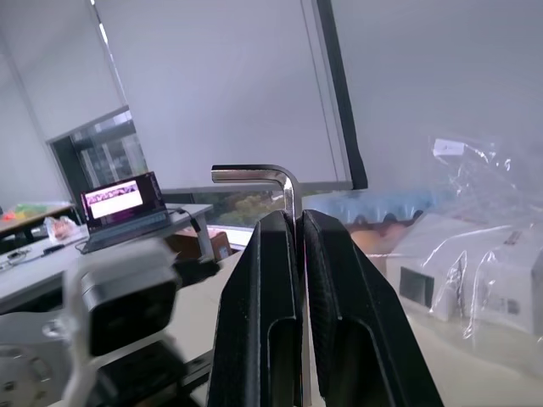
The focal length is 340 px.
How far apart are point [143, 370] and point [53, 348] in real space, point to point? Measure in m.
0.083 metres
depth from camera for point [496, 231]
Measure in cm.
37.1 centimetres
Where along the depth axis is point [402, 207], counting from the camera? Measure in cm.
52.1 centimetres
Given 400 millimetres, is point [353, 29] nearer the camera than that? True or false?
false
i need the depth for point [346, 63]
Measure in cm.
90.8 centimetres
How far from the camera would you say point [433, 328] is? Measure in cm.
35.6 centimetres
